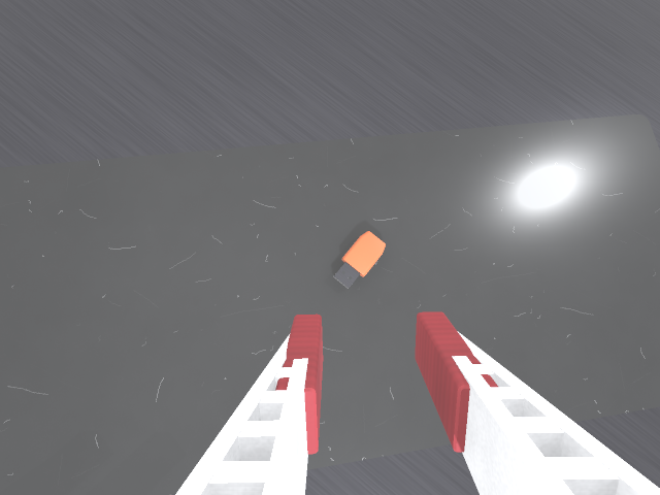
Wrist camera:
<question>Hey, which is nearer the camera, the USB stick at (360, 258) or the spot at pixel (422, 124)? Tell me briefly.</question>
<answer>Closer: the USB stick at (360, 258)</answer>
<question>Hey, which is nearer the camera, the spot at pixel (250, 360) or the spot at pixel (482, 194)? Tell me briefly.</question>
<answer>Closer: the spot at pixel (250, 360)</answer>
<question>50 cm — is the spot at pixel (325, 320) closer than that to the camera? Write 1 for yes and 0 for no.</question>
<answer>1</answer>
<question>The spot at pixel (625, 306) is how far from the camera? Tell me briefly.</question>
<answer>About 21.7 cm from the camera.</answer>
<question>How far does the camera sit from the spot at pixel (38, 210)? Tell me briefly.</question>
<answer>Its depth is about 20.3 cm.</answer>
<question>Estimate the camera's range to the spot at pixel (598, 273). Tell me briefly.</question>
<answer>It's roughly 22.0 cm from the lens.</answer>
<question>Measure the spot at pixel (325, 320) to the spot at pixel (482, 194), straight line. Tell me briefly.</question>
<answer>Close to 13.9 cm.</answer>
